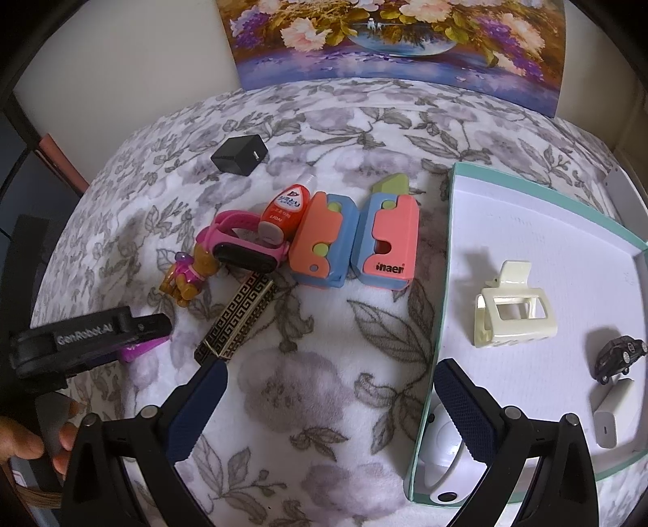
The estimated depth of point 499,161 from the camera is 0.193m.
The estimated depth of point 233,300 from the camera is 0.166m.
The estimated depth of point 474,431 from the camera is 0.066m.
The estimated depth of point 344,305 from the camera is 0.166m.
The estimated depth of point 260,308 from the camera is 0.170m.
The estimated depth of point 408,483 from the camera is 0.097m.
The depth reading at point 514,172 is 0.185m.
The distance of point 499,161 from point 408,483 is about 0.289m.
